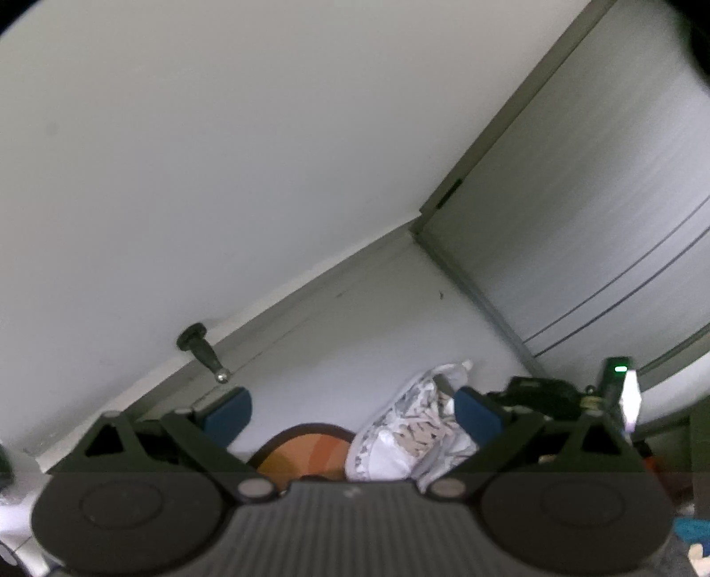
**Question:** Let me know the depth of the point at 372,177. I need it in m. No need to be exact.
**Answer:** The z-distance from the camera to the point at 372,177 is 0.42 meters.

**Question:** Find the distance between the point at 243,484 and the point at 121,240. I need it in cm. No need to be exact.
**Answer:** distance from the point at 243,484 to the point at 121,240 is roughly 19 centimeters

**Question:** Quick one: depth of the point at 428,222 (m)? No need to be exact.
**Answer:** The distance between the lens and the point at 428,222 is 0.85 meters.

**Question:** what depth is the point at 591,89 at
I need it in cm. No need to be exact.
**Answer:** From where the picture was taken, the point at 591,89 is about 42 centimeters away.

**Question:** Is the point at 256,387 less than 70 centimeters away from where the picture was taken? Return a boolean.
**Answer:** True

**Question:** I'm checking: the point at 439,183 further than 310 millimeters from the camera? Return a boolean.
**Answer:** True

